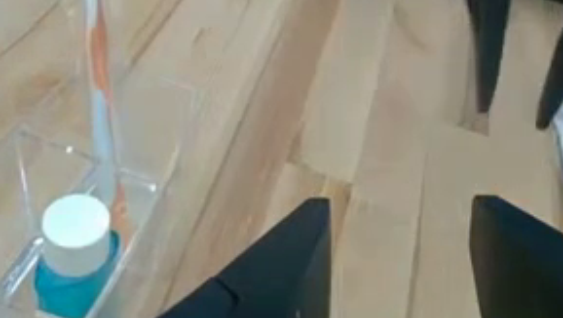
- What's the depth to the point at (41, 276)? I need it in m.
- 0.242 m
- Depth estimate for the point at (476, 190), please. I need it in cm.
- 40.4 cm
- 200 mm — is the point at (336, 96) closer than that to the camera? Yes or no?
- no
